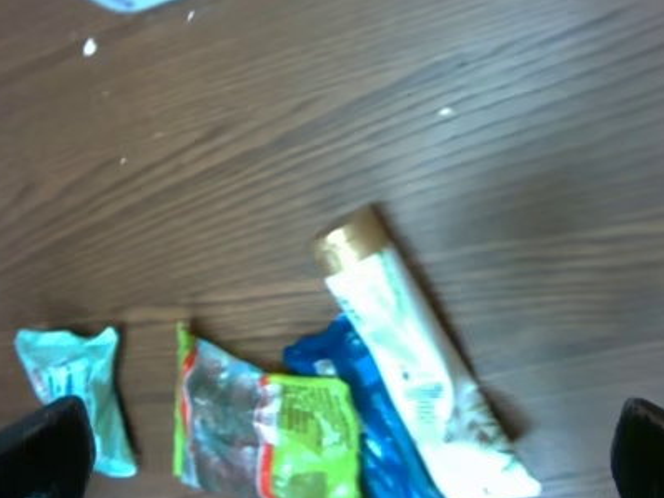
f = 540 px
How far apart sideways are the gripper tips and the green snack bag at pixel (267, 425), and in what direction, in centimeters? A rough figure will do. From here, 6 cm to the left.
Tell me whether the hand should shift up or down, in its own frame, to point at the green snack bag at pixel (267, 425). You'd move down.
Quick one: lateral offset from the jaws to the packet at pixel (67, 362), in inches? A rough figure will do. Maybe 9 in to the left.
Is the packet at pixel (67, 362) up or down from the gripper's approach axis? The gripper should go down.
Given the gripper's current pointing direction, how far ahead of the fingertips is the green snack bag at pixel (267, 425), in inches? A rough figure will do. I'd say 8 in.
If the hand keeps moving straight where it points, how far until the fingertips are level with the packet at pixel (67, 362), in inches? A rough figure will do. Roughly 10 in ahead of the tips.
